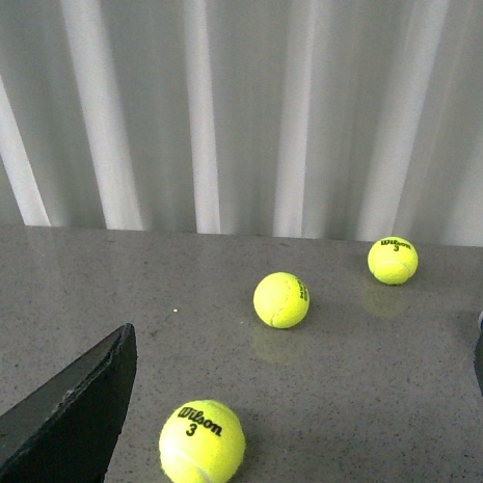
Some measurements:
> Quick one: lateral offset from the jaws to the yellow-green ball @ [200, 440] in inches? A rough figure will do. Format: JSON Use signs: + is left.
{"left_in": 2}
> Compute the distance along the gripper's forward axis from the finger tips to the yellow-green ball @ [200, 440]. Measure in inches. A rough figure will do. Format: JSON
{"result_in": 5}
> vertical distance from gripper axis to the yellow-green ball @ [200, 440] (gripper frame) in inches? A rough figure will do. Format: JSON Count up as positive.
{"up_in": -8}
